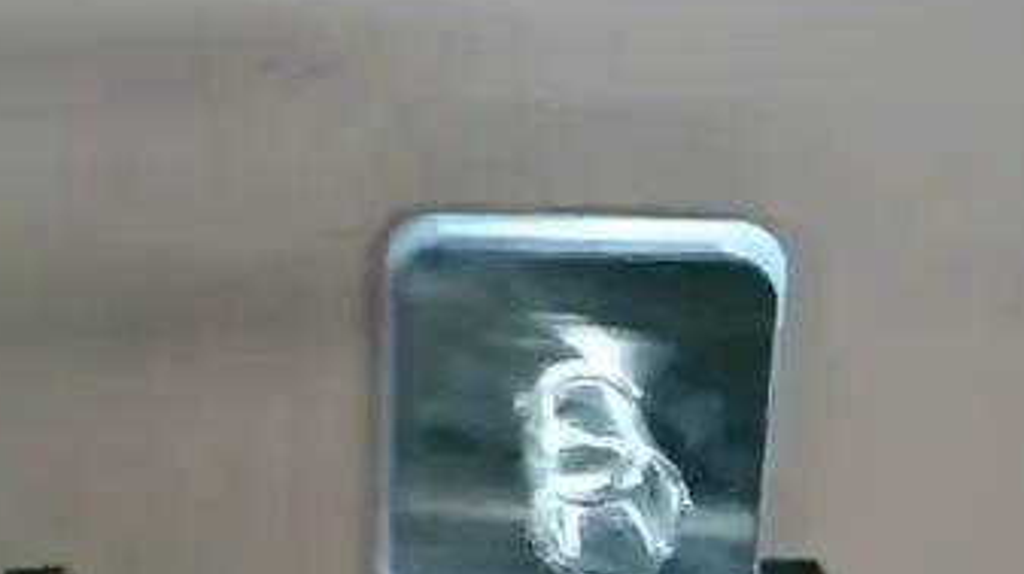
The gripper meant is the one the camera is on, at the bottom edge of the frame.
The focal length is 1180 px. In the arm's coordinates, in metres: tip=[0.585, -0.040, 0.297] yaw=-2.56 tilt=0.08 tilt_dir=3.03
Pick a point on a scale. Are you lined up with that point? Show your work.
Scale: at (578, 356)
Going straight down, the gripper lands at: (424, 178)
Offset right in the picture ≈ 0.054 m
Offset up in the picture ≈ -0.061 m
Picture right, in the arm's axes = (cos(yaw), sin(yaw)) = (cos(-2.56), sin(-2.56)) = (-0.836, -0.549)
Picture up, in the arm's axes = (-sin(yaw), cos(yaw)) = (0.549, -0.836)
Move = offset right · picture right + offset up · picture up = 0.054 · (-0.836, -0.549) + (-0.061) · (0.549, -0.836) = (-0.079, 0.021) m
Goal = tip + move = (0.585, -0.040) + (-0.079, 0.021) = (0.506, -0.019) m
Length of the move = √((-0.079)² + 0.021²) = 0.082 m
Lined up (within 0.02 m)? 0.082 ≥ 0.02, so no
